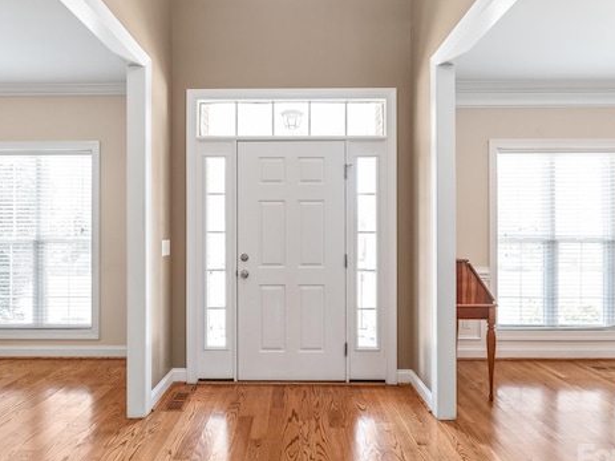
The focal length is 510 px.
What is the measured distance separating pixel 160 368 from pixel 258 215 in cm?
140

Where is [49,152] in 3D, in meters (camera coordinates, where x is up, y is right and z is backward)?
(0.77, -2.54, -4.95)

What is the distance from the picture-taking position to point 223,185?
13.6ft

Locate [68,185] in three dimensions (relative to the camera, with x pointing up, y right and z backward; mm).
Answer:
(447, -2375, -4985)

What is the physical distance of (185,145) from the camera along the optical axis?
4.12 metres

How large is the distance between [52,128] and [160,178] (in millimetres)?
1941

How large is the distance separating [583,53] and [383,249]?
2332 millimetres

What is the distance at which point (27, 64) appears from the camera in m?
4.39

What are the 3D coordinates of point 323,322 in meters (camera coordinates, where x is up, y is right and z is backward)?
(-0.74, 0.13, -4.12)

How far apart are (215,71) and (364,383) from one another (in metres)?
2.79

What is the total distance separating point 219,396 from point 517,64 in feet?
12.3

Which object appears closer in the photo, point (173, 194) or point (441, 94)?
point (441, 94)

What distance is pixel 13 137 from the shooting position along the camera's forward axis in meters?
4.94

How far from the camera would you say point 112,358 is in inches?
195

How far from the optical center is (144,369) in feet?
10.9

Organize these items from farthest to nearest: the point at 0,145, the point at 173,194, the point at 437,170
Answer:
the point at 0,145, the point at 173,194, the point at 437,170

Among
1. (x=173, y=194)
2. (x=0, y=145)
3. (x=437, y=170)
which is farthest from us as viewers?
(x=0, y=145)

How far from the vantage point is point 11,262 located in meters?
4.97

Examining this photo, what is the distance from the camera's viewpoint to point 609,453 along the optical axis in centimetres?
285

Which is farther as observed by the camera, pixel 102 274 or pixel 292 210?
pixel 102 274

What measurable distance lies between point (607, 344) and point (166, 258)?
4272mm

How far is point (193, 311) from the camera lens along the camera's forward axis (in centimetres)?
406

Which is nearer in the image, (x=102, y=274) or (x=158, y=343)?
(x=158, y=343)
